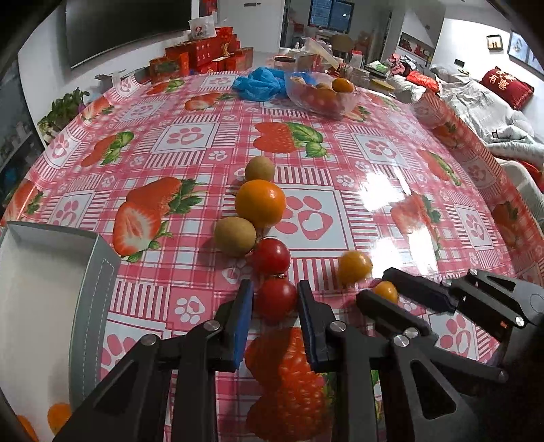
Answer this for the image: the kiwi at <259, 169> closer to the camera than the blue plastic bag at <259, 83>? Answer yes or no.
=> yes
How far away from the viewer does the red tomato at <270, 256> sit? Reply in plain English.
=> Estimated at 0.125 metres.
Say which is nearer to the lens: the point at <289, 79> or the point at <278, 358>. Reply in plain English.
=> That's the point at <278, 358>.
